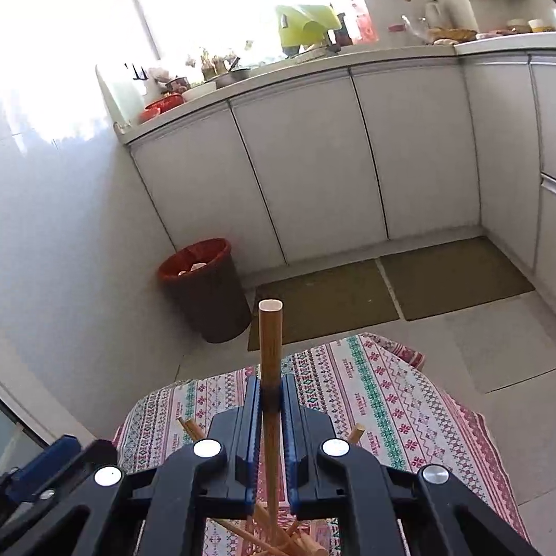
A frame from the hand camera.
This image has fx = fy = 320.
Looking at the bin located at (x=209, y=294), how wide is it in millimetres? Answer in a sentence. It's about 227mm across.
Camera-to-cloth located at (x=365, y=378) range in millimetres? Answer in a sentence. It's roughly 481mm from the lens.
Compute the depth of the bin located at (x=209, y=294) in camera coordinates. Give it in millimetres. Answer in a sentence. It's about 993mm away.
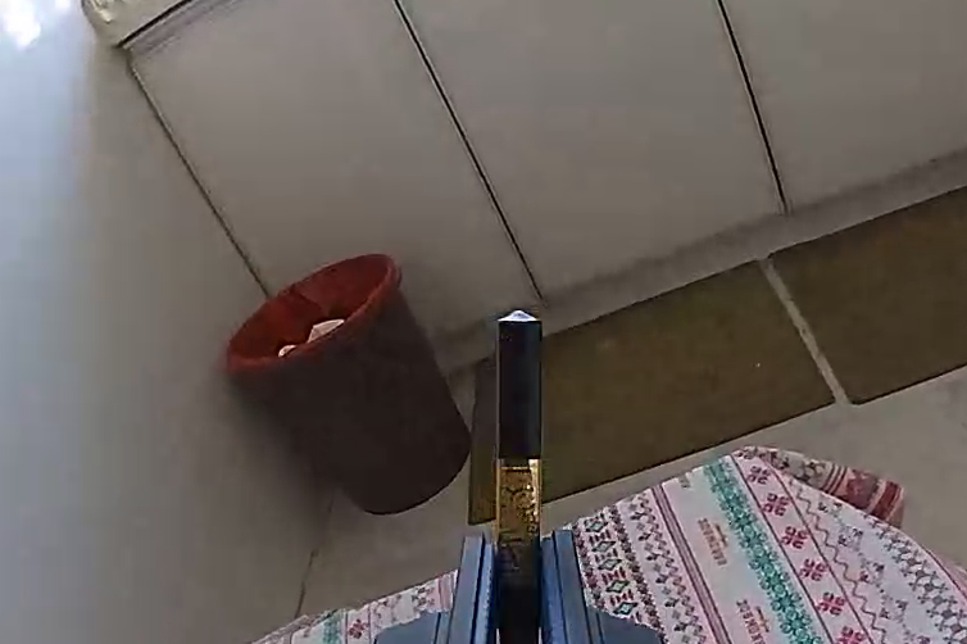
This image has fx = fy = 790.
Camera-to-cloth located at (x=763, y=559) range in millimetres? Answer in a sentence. It's roughly 468mm from the lens.
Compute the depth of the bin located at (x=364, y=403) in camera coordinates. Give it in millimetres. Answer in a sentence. It's about 1000mm away.
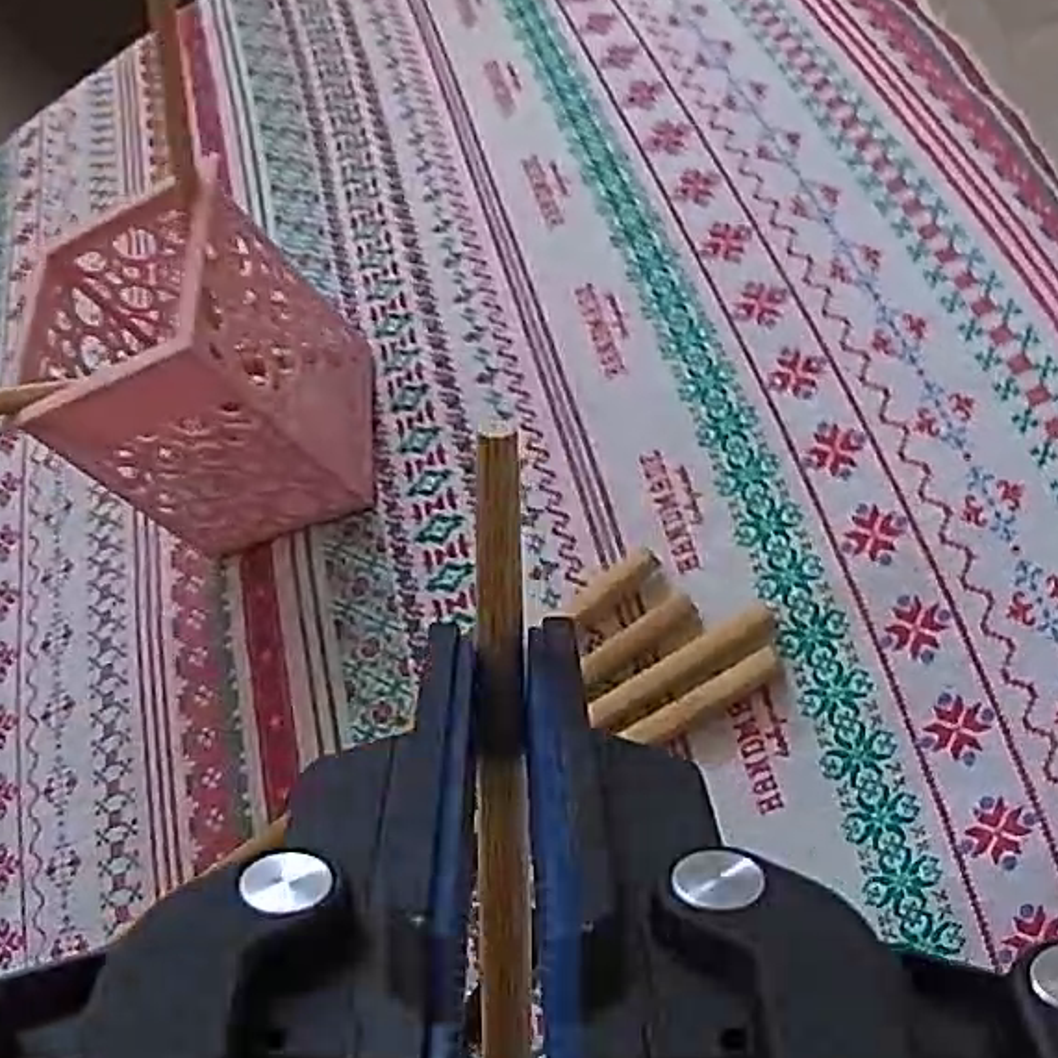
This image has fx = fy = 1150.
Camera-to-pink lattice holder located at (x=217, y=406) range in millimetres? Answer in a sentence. It's roughly 318mm from the lens.
